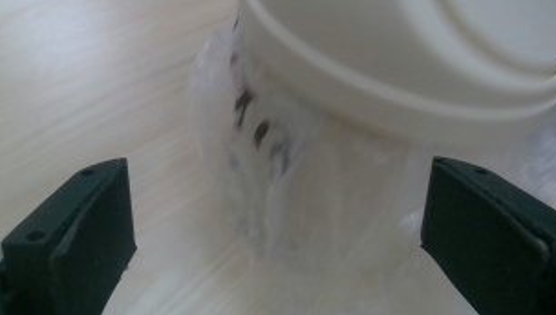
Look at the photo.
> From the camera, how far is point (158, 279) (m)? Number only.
0.210
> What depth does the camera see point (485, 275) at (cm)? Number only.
8.2
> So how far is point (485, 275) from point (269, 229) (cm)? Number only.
15.6
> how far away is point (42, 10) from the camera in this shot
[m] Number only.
0.322
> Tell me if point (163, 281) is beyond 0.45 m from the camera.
no
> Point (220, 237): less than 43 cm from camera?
yes
